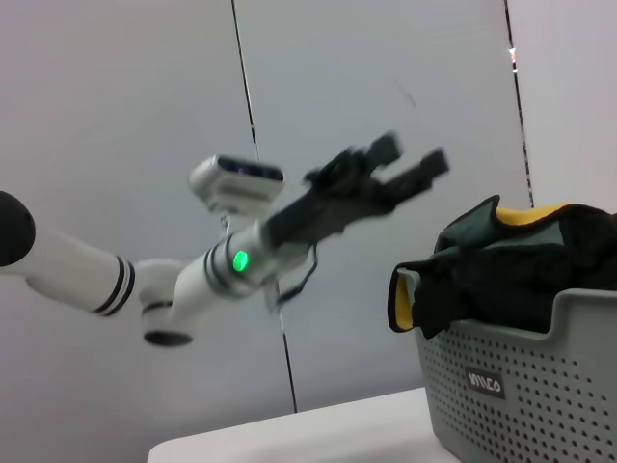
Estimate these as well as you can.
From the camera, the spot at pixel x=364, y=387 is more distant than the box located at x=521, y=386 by 40.3 centimeters.
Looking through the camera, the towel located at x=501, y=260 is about 56.2 centimeters away.
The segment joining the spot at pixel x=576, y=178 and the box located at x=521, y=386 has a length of 43.8 centimeters.
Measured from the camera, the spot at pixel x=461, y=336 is 53.1 centimeters away.
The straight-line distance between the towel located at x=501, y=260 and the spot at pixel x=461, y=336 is 8.7 centimeters.
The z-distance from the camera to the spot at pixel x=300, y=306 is 84.7 centimeters.
